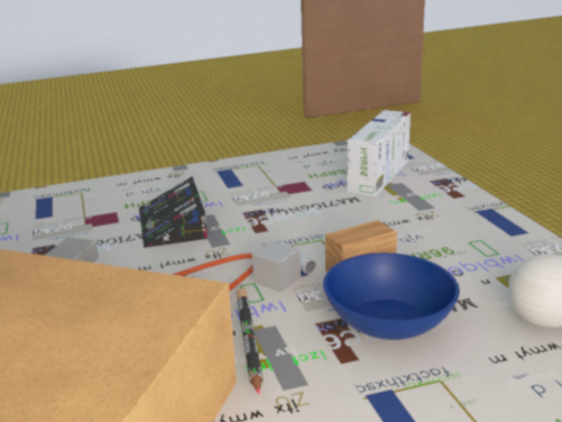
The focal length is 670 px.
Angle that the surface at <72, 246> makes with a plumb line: 90°
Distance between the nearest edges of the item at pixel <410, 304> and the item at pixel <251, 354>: 2.5 inches
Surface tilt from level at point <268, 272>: 90°
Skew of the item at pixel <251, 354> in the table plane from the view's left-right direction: 82°
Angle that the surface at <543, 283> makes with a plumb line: 39°
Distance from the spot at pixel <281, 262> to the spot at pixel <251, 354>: 4.2 inches
